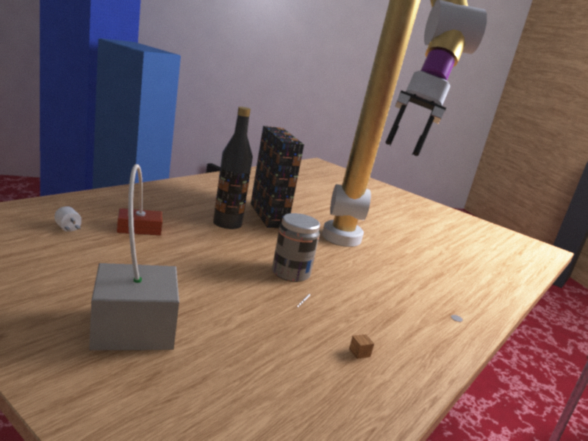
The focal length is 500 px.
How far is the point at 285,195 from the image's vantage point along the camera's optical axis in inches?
51.19

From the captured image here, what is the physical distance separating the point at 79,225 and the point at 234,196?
1.180 feet

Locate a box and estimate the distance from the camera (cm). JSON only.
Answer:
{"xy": [275, 175], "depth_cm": 126.9}

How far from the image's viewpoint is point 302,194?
64.46 inches

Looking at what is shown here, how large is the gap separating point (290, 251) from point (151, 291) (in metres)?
0.348

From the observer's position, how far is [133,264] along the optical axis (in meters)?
0.768

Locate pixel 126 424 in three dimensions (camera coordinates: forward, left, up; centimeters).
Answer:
(63.8, 21.3, -26.0)

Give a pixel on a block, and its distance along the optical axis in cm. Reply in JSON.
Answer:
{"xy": [361, 346], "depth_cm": 84.9}

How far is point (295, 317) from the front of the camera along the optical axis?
94.4 centimetres

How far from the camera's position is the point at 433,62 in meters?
0.905

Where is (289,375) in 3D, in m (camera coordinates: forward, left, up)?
(0.784, 0.006, -0.244)

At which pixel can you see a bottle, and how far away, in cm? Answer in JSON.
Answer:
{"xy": [234, 176], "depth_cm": 121.5}

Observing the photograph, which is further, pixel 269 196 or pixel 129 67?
pixel 129 67

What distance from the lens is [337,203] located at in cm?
126.5

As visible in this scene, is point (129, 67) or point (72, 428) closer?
point (72, 428)

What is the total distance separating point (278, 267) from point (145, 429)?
19.14 inches

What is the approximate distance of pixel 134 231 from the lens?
1.138 meters

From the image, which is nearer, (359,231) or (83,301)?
(83,301)

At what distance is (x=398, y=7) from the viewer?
1.046m

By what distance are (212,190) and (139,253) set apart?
19.12 inches

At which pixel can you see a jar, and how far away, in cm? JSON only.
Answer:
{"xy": [295, 247], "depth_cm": 103.4}
